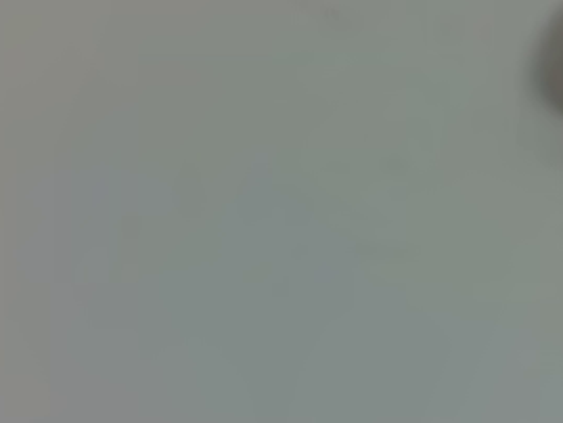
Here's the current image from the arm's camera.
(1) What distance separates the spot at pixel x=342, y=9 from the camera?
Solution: The distance between the camera and the spot at pixel x=342, y=9 comes out to 0.476 m.
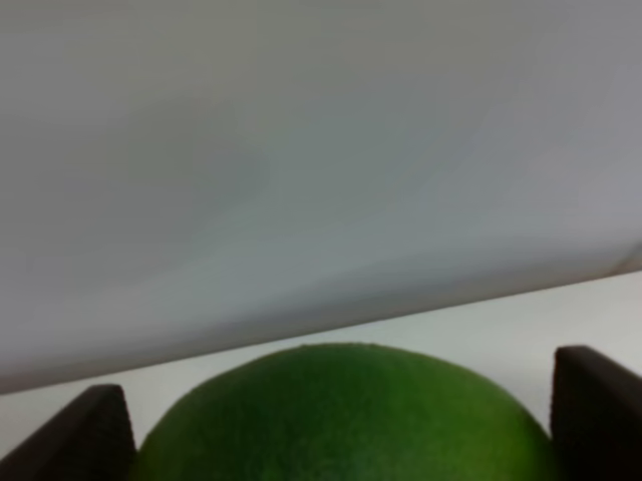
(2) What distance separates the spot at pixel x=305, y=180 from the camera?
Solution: The distance between the camera and the spot at pixel x=305, y=180 comes out to 0.265 m.
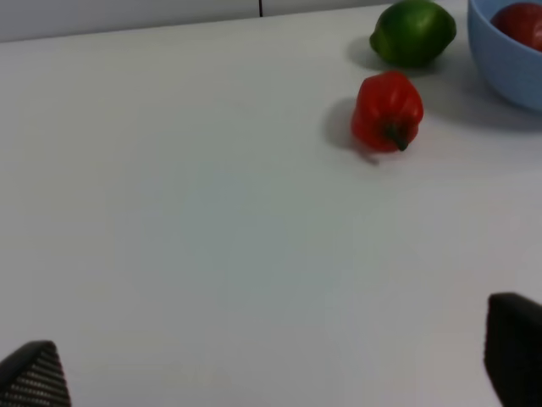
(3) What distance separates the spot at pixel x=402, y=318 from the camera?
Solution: The distance between the camera and the spot at pixel x=402, y=318 comes out to 0.322 m.
